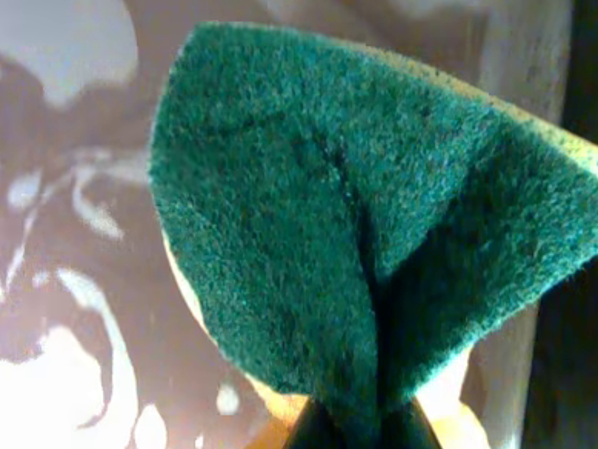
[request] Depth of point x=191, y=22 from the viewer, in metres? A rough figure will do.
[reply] 0.11 meters
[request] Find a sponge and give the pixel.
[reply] x=366, y=240
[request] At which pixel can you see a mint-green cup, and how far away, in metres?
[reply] no mint-green cup in this image
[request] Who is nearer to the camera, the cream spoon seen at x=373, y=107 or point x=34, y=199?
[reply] not visible
